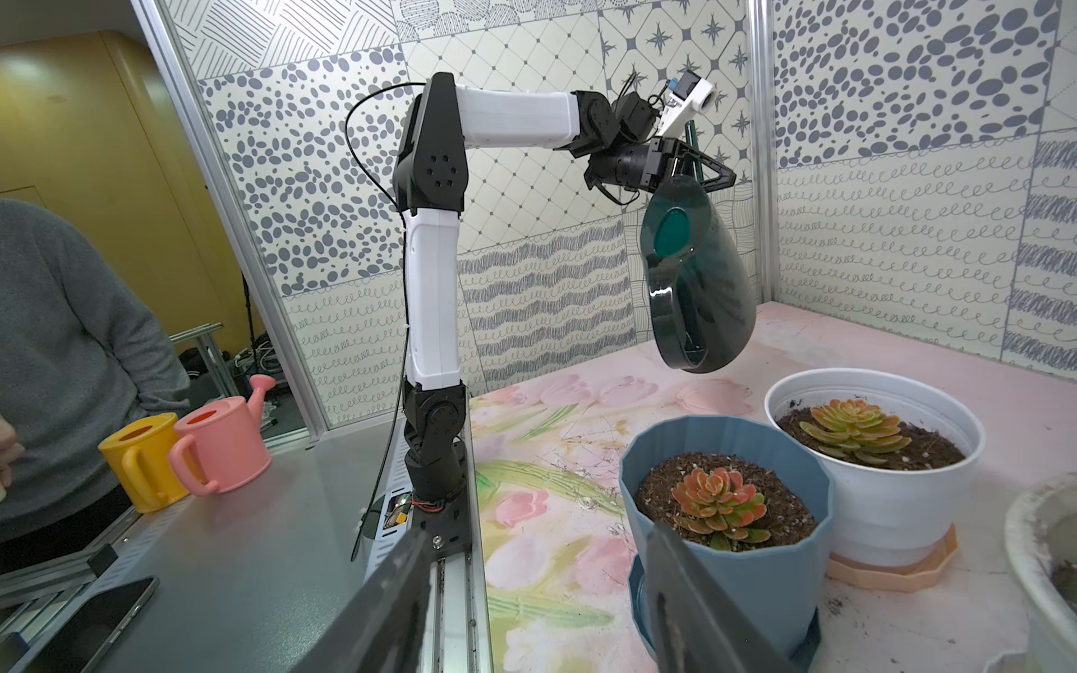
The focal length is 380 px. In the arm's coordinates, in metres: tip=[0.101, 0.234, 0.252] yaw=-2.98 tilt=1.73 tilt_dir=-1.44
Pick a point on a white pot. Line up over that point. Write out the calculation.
White pot: pixel (895, 510)
Going straight down, the gripper lands: below the image
Error right in the image ~ 0.221 m
Error up in the image ~ 0.138 m
Image right, in the arm's axes = (cos(yaw), sin(yaw)) = (cos(-2.98), sin(-2.98)) = (-0.987, -0.161)
Image up, in the arm's axes = (-sin(yaw), cos(yaw)) = (0.161, -0.987)
Move = error right * image right + error up * image up = 0.221 * (-0.987, -0.161) + 0.138 * (0.161, -0.987) = (-0.196, -0.172) m
New position = tip + move = (0.101, 0.234) + (-0.196, -0.172) = (-0.095, 0.062) m
Length of the move = sqrt((-0.196)**2 + (-0.172)**2) = 0.261 m
Lined up before the move (within 0.02 m)? 0.261 >= 0.02, so no
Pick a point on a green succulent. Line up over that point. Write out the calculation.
Green succulent: pixel (861, 433)
Going straight down, the gripper lands: below the image
Error right in the image ~ 0.237 m
Error up in the image ~ 0.187 m
Image right, in the arm's axes = (cos(yaw), sin(yaw)) = (cos(-2.98), sin(-2.98)) = (-0.987, -0.161)
Image up, in the arm's axes = (-sin(yaw), cos(yaw)) = (0.161, -0.987)
Move = error right * image right + error up * image up = 0.237 * (-0.987, -0.161) + 0.187 * (0.161, -0.987) = (-0.204, -0.223) m
New position = tip + move = (0.101, 0.234) + (-0.204, -0.223) = (-0.103, 0.011) m
Length of the move = sqrt((-0.204)**2 + (-0.223)**2) = 0.302 m
Lined up before the move (within 0.02 m)? 0.302 >= 0.02, so no
